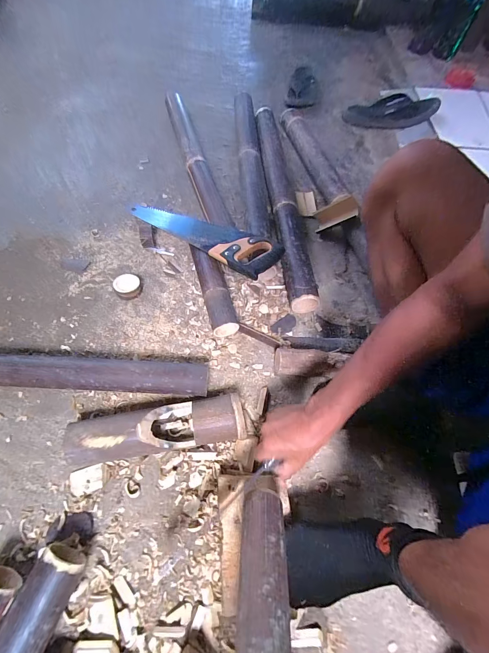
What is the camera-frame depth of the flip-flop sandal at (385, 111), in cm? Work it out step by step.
Edges: (342, 114), (439, 108)
Physical span parallel to the image plane ~ 33.6 cm
Apparent span = sqrt((439 - 342)**2 + (114 - 108)**2) = 97 px
Focal length ~ 290 px
Depth = focal length * physical span / apparent span = 290 * 33.6 / 97 = 100.5 cm
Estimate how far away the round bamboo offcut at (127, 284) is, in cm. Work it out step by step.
Edges: (112, 286), (142, 286)
Physical span parallel to the image plane ~ 7.4 cm
Apparent span = 142 - 112 = 30 px
Depth = focal length * physical span / apparent span = 290 * 7.4 / 30 = 71.5 cm
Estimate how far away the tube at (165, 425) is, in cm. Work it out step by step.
Edges: (62, 448), (245, 416)
Physical span parallel to the image plane ~ 33.8 cm
Apparent span = sqrt((245 - 62)**2 + (448 - 416)**2) = 186 px
Depth = focal length * physical span / apparent span = 290 * 33.8 / 186 = 52.7 cm
